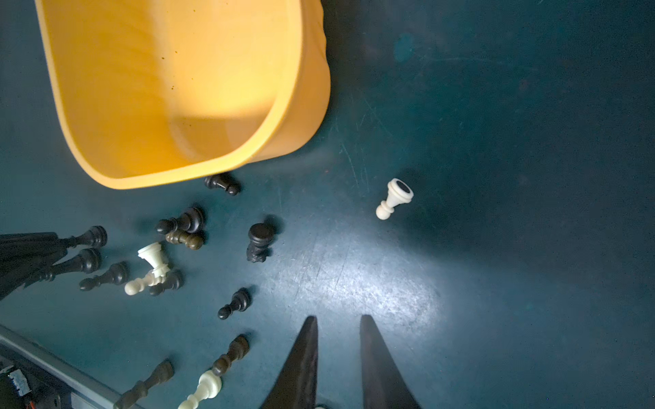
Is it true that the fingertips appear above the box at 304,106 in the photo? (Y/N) N.
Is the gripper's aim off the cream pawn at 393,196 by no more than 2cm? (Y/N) N.
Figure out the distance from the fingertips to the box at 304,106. The gap is 3.7in.
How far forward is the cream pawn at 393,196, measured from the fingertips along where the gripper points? About 2.4in along the axis.
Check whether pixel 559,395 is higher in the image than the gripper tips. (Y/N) N.
